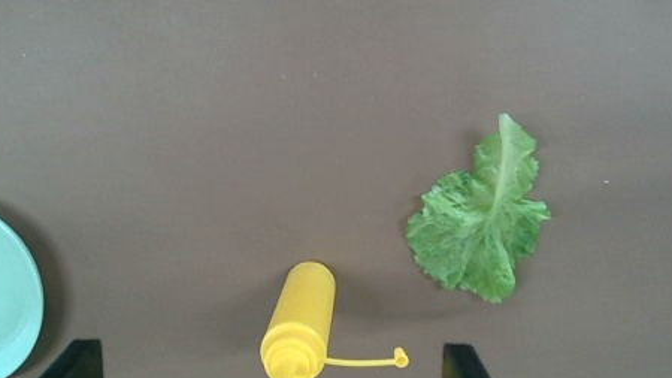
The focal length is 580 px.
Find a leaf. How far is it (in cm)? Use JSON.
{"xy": [477, 226], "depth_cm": 51.4}
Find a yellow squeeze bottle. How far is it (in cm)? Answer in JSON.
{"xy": [293, 351], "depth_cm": 40.2}
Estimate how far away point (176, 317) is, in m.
0.565
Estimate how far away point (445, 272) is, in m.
0.533
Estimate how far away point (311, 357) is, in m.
0.404
